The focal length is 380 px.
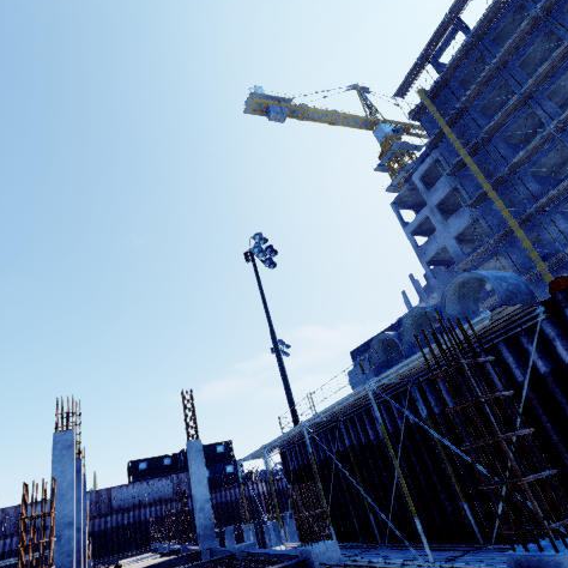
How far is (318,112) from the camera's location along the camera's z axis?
59869mm

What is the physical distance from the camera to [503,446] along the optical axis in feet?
13.3

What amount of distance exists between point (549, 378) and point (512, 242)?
29604 mm

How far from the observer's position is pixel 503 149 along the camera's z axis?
113 ft

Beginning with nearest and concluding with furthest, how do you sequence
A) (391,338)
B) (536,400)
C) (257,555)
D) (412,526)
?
(536,400)
(257,555)
(412,526)
(391,338)

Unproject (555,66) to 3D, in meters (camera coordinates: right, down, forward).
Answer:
(19.33, -15.69, 30.35)

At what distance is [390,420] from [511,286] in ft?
16.7

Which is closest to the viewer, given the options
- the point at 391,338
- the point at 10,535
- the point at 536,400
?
the point at 536,400

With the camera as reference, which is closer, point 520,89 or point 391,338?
point 391,338

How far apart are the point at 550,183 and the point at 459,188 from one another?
22.1 ft

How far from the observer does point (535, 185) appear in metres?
32.3

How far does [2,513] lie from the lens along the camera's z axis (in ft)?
105

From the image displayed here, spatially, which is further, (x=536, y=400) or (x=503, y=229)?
(x=503, y=229)

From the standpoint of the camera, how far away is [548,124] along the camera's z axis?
103 feet

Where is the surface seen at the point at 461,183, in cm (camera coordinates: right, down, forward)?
(1625, -928, 3794)

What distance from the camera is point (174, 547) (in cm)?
2126

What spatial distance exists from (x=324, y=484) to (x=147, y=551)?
19.0m

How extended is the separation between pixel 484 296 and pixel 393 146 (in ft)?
106

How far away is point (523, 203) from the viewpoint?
33085 millimetres

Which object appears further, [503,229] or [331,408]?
[503,229]

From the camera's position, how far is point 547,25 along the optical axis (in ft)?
103

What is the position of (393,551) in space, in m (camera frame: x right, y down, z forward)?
(2.93, 7.37, 10.77)

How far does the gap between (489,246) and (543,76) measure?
1274 cm
